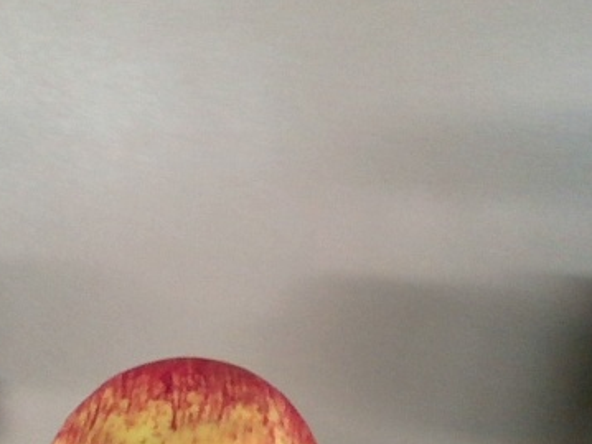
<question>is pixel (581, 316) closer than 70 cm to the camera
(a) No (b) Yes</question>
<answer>(b) Yes</answer>
